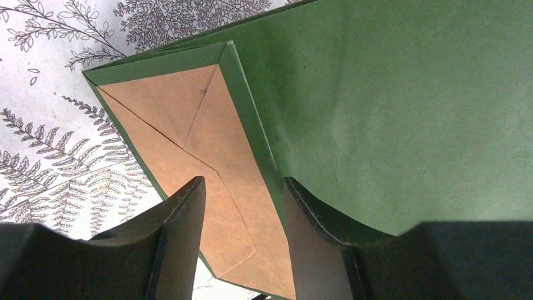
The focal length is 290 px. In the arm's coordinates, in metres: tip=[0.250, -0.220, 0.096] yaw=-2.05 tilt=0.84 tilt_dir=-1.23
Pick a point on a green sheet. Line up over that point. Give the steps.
Green sheet: pixel (387, 67)
Going straight down, the gripper lands at: (242, 176)
Offset right in the picture ~ 0.046 m
Offset up in the picture ~ 0.055 m
Picture right, in the arm's axes = (cos(yaw), sin(yaw)) = (cos(-2.05), sin(-2.05)) = (-0.461, -0.887)
Picture up, in the arm's axes = (-sin(yaw), cos(yaw)) = (0.887, -0.461)
Move = offset right * picture right + offset up * picture up = 0.046 * (-0.461, -0.887) + 0.055 * (0.887, -0.461) = (0.028, -0.066) m
Goal = tip + move = (0.250, -0.220) + (0.028, -0.066) = (0.278, -0.286) m
Length of the move = sqrt(0.028**2 + (-0.066)**2) = 0.072 m
Lined up before the move (within 0.02 m)? 0.072 >= 0.02, so no
